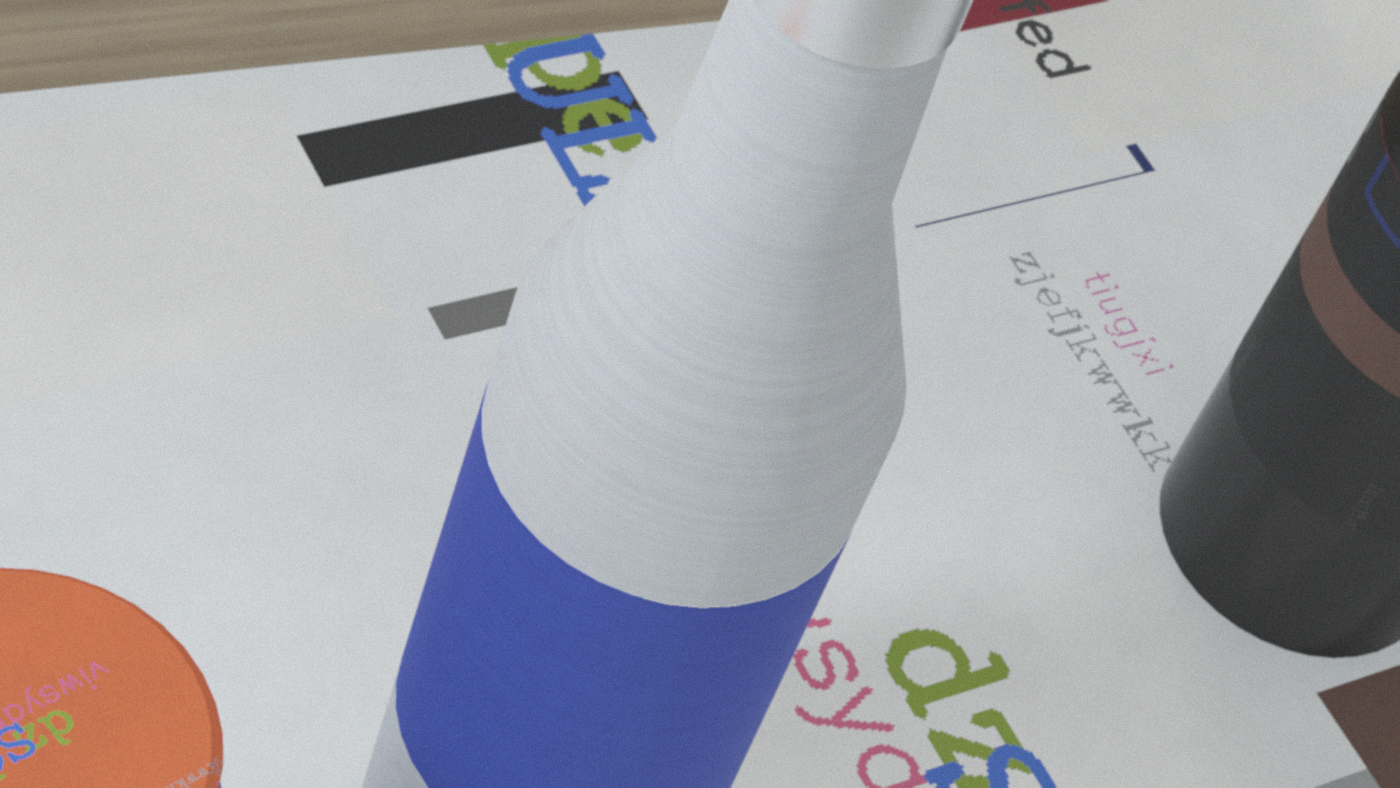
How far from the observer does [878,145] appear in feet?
1.413

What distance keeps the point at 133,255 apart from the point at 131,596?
3.23 inches

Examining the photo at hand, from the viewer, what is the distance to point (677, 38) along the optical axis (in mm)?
725

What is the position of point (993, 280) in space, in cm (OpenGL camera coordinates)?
(6.3, 2.4, -70.2)

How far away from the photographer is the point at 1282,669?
654 mm

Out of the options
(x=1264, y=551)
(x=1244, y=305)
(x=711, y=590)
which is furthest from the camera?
(x=1244, y=305)

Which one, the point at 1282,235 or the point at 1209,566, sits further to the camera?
the point at 1282,235

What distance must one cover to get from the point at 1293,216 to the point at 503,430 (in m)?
0.307

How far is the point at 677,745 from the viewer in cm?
51.3

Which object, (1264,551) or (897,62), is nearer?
(897,62)

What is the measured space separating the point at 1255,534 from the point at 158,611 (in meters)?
0.212

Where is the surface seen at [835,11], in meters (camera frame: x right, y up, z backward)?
(0.017, 0.048, -0.411)

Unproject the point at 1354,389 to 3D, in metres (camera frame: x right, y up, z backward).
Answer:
(0.121, 0.001, -0.605)

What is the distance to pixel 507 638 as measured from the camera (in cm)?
50.1

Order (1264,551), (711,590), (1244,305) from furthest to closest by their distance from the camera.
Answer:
(1244,305)
(1264,551)
(711,590)

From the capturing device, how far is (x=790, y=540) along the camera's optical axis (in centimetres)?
47.5

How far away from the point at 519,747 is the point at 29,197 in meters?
0.195

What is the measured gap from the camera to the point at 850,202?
438mm

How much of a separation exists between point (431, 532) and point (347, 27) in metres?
0.124

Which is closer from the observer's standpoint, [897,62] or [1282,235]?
[897,62]

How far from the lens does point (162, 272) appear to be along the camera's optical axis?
25.48 inches

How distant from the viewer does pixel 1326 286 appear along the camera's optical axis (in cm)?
60.4

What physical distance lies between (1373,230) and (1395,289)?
0.037 feet
